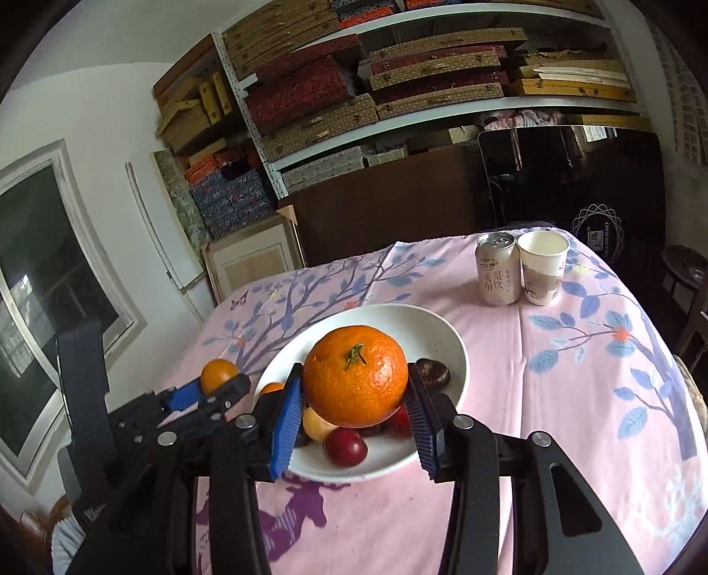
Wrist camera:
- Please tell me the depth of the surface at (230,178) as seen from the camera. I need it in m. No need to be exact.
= 1.31
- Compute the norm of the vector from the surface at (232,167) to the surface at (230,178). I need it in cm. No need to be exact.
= 7
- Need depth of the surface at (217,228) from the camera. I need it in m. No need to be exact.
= 1.44
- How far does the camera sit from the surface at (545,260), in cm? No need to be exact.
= 26
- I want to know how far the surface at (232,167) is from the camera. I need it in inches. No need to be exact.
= 52
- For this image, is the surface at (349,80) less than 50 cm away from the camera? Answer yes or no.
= no
